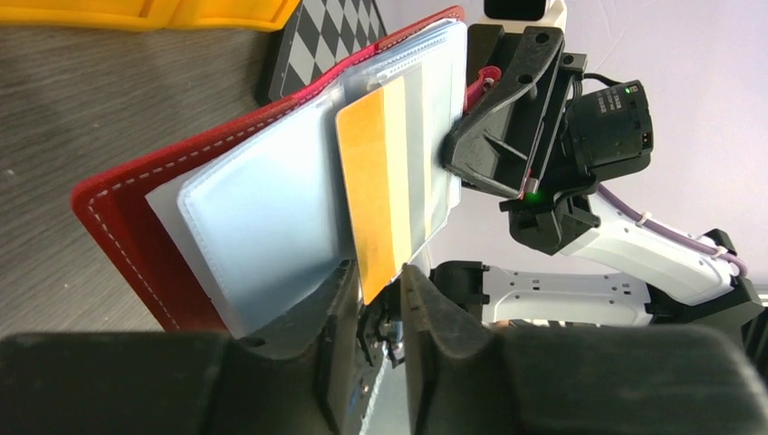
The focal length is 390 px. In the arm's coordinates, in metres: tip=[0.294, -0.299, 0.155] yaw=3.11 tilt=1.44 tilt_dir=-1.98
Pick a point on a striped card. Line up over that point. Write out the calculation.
Striped card: at (393, 126)
Where the gripper would land: (110, 282)
Gap right in the image: about -0.025 m (measured in the arm's xy plane; from this camera angle, the point appears right of the landing spot)
Gap up in the image: about 0.043 m
Image right, in the arm's axes = (cos(yaw), sin(yaw)) = (cos(3.11), sin(3.11)) = (-1.000, 0.032)
Image up, in the arm's axes = (-sin(yaw), cos(yaw)) = (-0.032, -1.000)
Move = gap right * image right + gap up * image up = -0.025 * (-1.000, 0.032) + 0.043 * (-0.032, -1.000) = (0.024, -0.044) m
New position = tip + move = (0.294, -0.299) + (0.024, -0.044) = (0.318, -0.343) m
Length of the move = sqrt(0.024^2 + (-0.044)^2) = 0.050 m
Lined up before the move (within 0.02 m)? 0.050 >= 0.02, so no
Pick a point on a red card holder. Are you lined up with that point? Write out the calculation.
Red card holder: at (110, 206)
Where the gripper would land: (110, 282)
Gap right in the image: about -0.086 m
Gap up in the image: about -0.001 m
Image right, in the arm's axes = (cos(yaw), sin(yaw)) = (cos(3.11), sin(3.11)) = (-1.000, 0.032)
Image up, in the arm's axes = (-sin(yaw), cos(yaw)) = (-0.032, -1.000)
Move = gap right * image right + gap up * image up = -0.086 * (-1.000, 0.032) + (-0.001) * (-0.032, -1.000) = (0.086, -0.002) m
New position = tip + move = (0.294, -0.299) + (0.086, -0.002) = (0.380, -0.301) m
Length of the move = sqrt(0.086^2 + (-0.002)^2) = 0.086 m
Lined up (within 0.02 m)? 0.086 >= 0.02, so no
